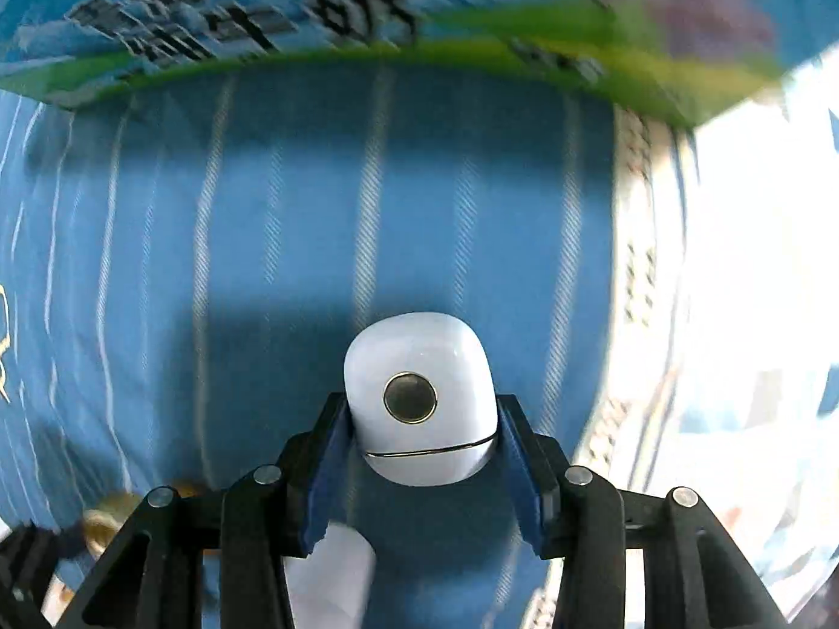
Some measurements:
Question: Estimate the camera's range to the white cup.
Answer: 98 millimetres

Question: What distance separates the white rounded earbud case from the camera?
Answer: 93 millimetres

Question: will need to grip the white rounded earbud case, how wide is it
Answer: 39 millimetres

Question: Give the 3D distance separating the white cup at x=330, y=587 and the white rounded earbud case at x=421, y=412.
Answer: 76 millimetres

